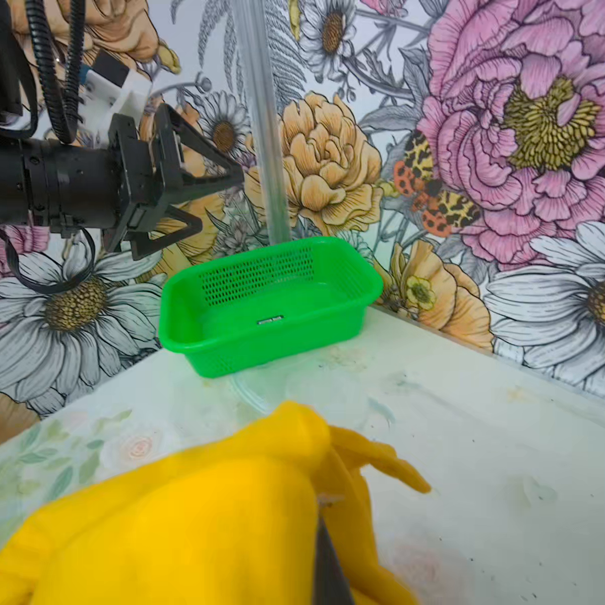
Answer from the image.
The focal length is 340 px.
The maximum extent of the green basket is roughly 370 mm.
